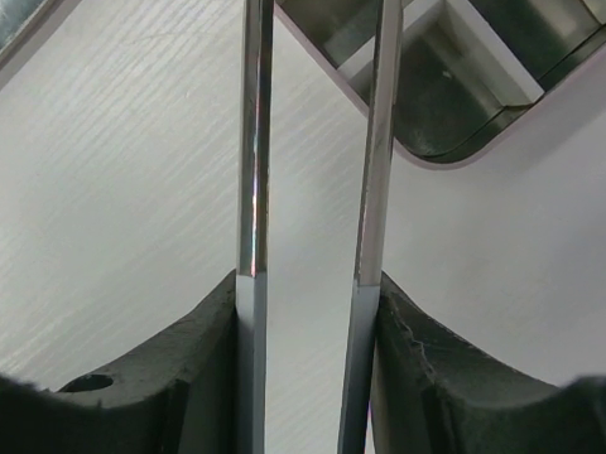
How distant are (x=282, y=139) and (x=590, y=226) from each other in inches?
5.25

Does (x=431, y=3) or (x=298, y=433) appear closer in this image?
(x=431, y=3)

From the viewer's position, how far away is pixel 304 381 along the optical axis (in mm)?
255

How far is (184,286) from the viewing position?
255mm

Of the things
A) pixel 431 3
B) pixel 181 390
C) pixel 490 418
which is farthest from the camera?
pixel 431 3

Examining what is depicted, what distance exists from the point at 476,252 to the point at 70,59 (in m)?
0.197

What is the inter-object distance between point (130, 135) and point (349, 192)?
10.1 centimetres

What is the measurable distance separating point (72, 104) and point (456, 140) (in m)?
0.169

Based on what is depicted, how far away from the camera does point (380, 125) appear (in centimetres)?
11.2

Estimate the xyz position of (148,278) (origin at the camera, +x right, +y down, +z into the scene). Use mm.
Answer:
(-72, 24, 257)

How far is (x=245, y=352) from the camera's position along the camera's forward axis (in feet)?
0.358

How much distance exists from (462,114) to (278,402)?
0.155m

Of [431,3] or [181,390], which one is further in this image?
[431,3]

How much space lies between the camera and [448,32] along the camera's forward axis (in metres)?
0.202

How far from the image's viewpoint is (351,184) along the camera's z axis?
0.233 meters

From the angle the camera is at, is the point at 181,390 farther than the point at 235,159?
No

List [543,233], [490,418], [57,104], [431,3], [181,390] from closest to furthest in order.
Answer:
[490,418], [181,390], [431,3], [543,233], [57,104]

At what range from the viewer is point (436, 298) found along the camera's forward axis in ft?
0.781

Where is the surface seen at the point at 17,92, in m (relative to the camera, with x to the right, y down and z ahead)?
(-0.130, -0.061, 0.248)

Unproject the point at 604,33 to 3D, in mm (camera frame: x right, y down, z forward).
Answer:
(114, -73, 201)

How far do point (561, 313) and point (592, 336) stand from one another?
1.7cm

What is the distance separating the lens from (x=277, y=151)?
9.27 inches

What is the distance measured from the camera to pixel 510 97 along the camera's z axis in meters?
0.191
